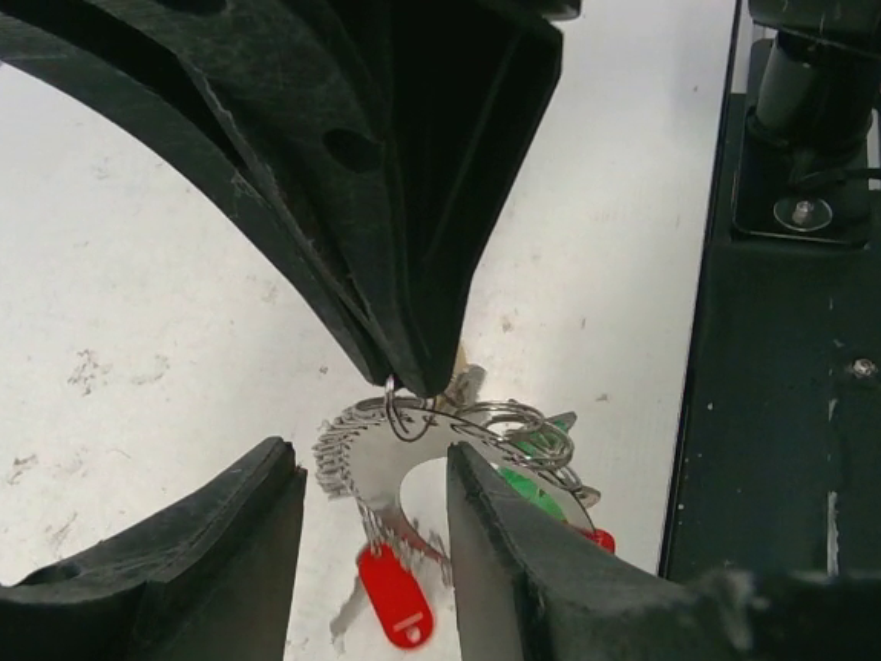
Can you see if the black strip at (849, 462) is left of the fingertips? Reply YES or NO.
Answer: NO.
Project the fingertip-to-black strip at (849, 462) vector onto the approach axis: how long is it? Use a full sentence.
Answer: The axial distance from the jaws to the black strip at (849, 462) is 3.2 inches.
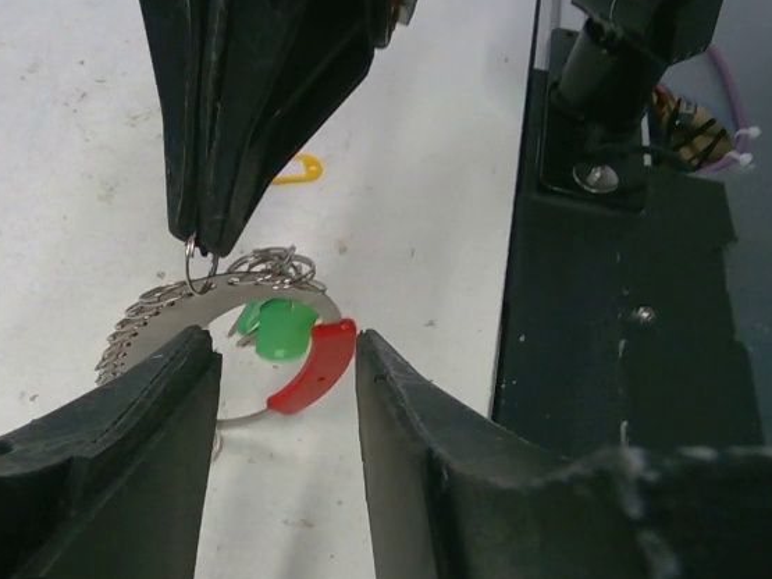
Can you see if the black base plate at (622, 348) is left of the fingertips? Reply YES or NO.
Answer: NO.
Project the fingertip-to-green key at (280, 327) vector onto the approach axis: how long is it? Use a full sentence.
Answer: The axial distance from the jaws to the green key at (280, 327) is 1.1 inches.
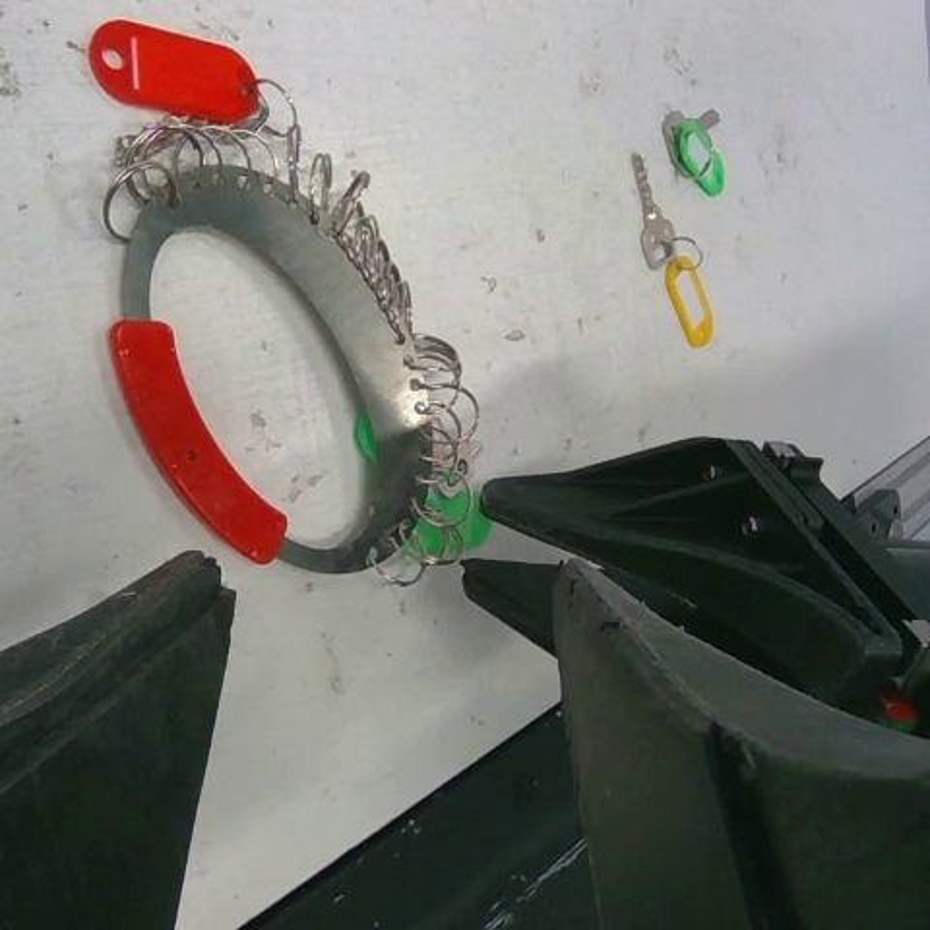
Can you see if the red tag is left of the fingertips? Reply YES or NO.
Answer: YES.
Project the fingertip-to-red tag vector onto the approach axis: how long is it? Use a full sentence.
Answer: The axial distance from the jaws to the red tag is 6.1 inches.
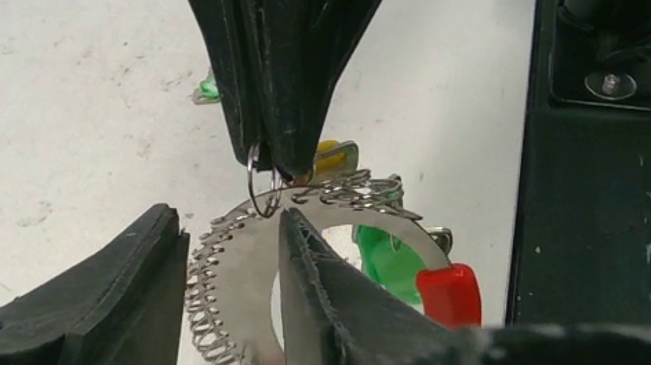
Can you see if the yellow key at (335, 153) is left of the fingertips? Reply YES or NO.
Answer: NO.
Project the fingertip-to-yellow key at (335, 153) vector onto the approach axis: how long is it? Use a full sentence.
Answer: The axial distance from the jaws to the yellow key at (335, 153) is 1.1 inches.
